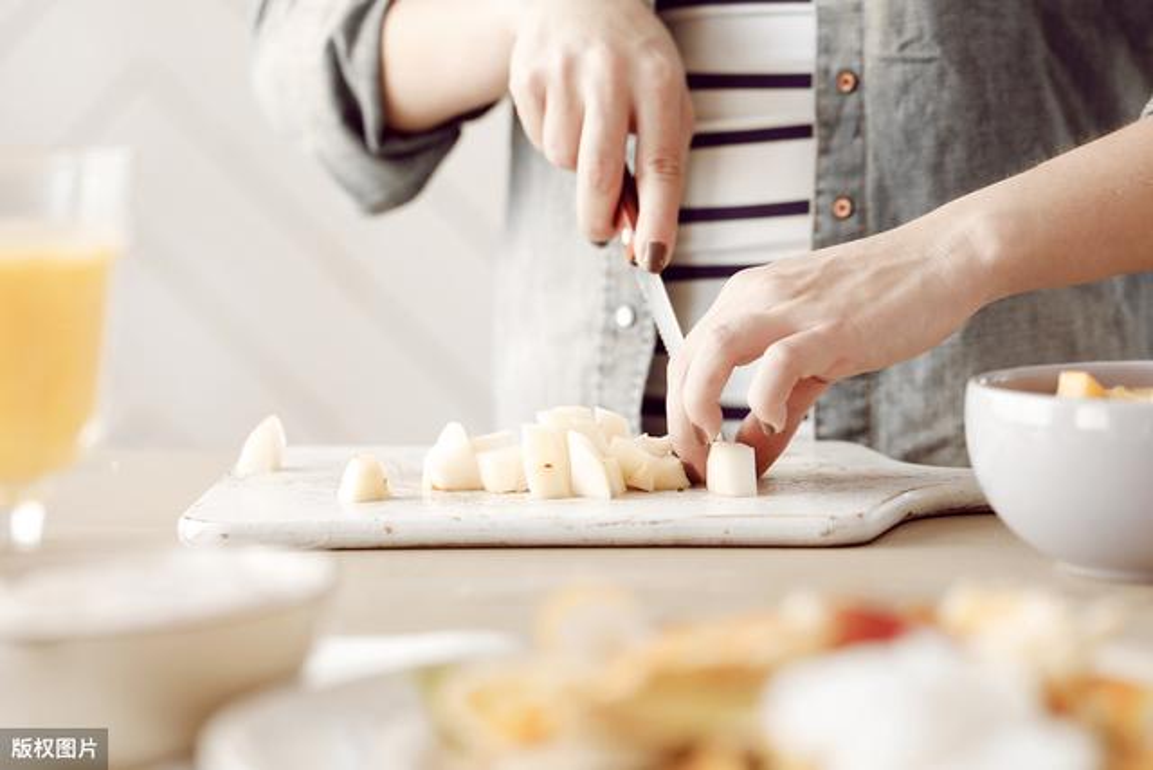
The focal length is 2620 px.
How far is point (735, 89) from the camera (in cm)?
144.1
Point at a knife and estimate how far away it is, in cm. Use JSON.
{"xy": [649, 278], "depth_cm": 128.5}
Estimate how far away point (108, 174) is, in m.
0.890
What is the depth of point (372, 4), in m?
1.456
